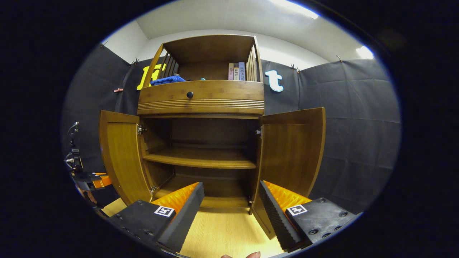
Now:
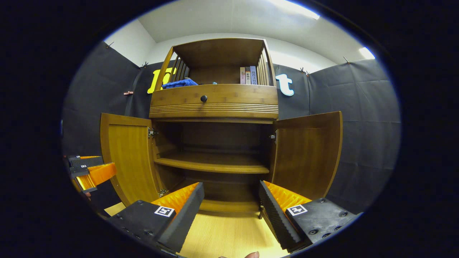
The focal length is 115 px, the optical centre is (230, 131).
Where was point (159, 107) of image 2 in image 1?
[147, 103]
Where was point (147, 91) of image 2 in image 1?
[137, 88]
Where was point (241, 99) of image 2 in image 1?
[226, 94]
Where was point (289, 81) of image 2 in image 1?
[279, 78]
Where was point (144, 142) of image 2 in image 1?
[134, 139]
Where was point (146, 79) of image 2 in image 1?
[136, 76]
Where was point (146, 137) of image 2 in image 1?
[135, 134]
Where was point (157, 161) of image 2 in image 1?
[146, 158]
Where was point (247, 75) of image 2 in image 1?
[235, 71]
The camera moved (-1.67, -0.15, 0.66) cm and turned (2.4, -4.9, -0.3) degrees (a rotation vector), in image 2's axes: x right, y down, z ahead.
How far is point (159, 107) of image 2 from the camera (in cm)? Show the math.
Same point in image 1: (147, 103)
Lens distortion: too large to triangulate
Estimated depth: about 41.3 cm
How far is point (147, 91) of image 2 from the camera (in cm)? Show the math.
Same point in image 1: (137, 88)
Lens distortion: too large to triangulate
Estimated depth: about 78.2 cm
